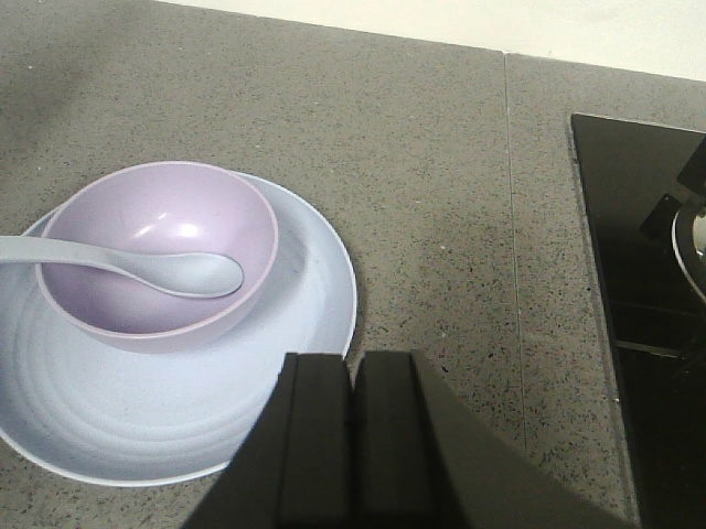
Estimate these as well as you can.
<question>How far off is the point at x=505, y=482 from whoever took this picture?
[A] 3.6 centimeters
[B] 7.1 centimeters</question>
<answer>[B]</answer>
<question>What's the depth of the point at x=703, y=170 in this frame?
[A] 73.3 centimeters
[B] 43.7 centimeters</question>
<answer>[B]</answer>
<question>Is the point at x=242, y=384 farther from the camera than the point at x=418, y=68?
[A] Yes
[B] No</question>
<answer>[B]</answer>
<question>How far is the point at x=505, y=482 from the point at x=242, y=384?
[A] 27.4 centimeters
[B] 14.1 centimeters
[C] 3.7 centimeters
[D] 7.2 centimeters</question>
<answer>[A]</answer>
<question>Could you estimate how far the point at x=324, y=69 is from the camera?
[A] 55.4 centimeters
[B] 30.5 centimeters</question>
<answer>[A]</answer>
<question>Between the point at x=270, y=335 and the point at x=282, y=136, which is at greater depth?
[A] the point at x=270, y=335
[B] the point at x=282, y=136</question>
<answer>[B]</answer>
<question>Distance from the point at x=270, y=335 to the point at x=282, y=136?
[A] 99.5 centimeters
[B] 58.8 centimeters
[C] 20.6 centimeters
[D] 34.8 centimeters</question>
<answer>[C]</answer>
